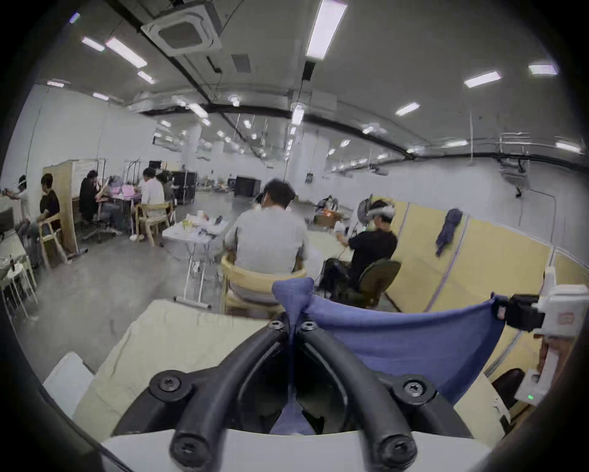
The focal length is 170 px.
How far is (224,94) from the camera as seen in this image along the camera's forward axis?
14.874ft

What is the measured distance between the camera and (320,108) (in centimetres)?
521.0

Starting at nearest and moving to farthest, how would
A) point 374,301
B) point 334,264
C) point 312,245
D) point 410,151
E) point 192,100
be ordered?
point 374,301, point 334,264, point 312,245, point 192,100, point 410,151

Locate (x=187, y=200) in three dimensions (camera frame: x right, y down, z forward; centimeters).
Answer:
(-394.2, -134.7, 554.8)

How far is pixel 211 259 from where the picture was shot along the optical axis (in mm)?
1626

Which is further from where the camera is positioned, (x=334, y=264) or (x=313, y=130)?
(x=313, y=130)

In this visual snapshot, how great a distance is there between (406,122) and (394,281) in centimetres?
687.4

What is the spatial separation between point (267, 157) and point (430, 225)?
6.140 meters

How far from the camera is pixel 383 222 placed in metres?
1.389

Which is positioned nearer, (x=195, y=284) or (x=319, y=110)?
(x=195, y=284)

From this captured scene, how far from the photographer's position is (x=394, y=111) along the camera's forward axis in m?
4.809

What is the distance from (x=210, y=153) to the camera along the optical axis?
5.866 m

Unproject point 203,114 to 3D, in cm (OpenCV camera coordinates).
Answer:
(-306.5, -411.3, 438.3)

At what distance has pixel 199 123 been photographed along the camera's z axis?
17.305 feet

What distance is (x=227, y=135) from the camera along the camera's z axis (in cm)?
581.4

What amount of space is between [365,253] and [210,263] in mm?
1479

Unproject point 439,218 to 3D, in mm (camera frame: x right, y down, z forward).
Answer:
(1607, -199, 1493)

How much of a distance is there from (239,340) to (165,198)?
2962mm

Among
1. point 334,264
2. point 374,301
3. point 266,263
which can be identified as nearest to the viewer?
point 266,263

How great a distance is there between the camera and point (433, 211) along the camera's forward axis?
159.4cm

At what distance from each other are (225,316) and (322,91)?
7377 millimetres

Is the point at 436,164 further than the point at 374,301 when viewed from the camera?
Yes

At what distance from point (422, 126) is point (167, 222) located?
28.610 feet
